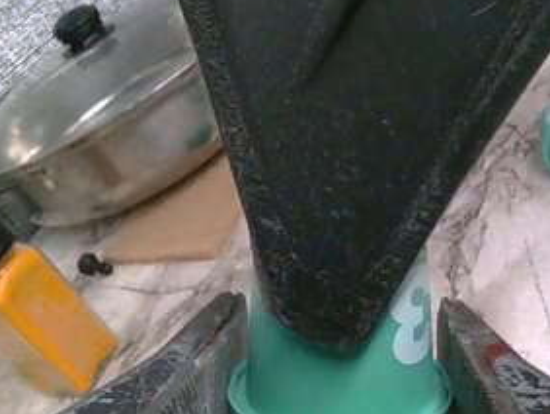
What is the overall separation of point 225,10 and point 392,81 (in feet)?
0.074

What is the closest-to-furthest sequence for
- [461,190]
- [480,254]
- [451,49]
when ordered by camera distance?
[451,49] < [480,254] < [461,190]

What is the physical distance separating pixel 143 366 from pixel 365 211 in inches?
1.50

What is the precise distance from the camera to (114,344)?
0.460 meters

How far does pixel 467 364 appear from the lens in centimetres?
10.6

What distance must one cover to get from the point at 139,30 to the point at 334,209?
60.2cm

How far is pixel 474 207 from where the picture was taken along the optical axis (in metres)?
0.413

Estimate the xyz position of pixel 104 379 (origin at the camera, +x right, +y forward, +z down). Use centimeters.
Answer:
(-9.6, 44.6, 9.9)

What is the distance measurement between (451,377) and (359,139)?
0.156ft

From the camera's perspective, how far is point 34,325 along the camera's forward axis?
41.5 centimetres

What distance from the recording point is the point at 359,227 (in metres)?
0.097

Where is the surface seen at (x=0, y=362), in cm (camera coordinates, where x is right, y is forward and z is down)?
(-17.5, 50.9, 10.0)

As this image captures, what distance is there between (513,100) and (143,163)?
44.7 centimetres

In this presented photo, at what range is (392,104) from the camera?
93mm

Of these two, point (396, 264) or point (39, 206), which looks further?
point (39, 206)

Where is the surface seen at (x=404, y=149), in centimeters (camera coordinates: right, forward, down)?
(1.6, 9.4, -0.7)

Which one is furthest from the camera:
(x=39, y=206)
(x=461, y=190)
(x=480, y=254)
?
(x=39, y=206)

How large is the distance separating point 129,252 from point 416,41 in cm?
45.6

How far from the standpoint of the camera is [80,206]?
0.541 m

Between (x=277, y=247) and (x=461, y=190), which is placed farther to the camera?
(x=461, y=190)

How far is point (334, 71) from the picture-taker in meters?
0.094

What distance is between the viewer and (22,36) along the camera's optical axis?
708 millimetres

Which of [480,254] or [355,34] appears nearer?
[355,34]
